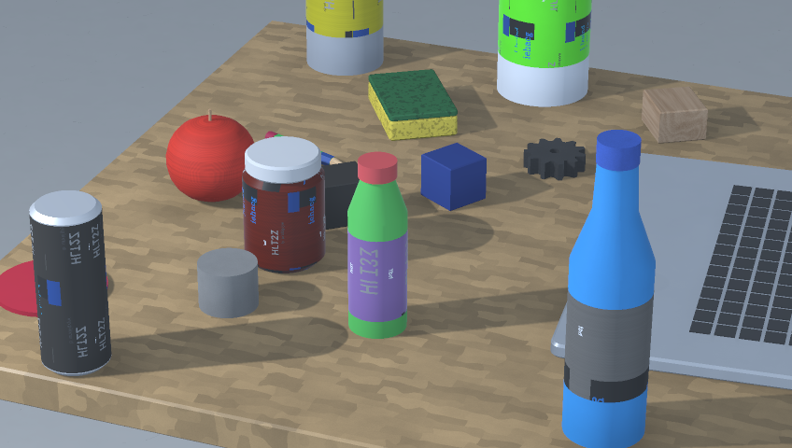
Seen from the camera, the block located at (453, 176) lies at a depth of 6.2 feet.
The direct distance between pixel (510, 195) and the sponge located at (412, 105) works out to 0.5 feet.
From pixel (503, 16) to the gear located at (554, 159) it is 0.6 feet.
From the viewpoint of this photo, the sponge located at (412, 105) is 6.7 feet away.
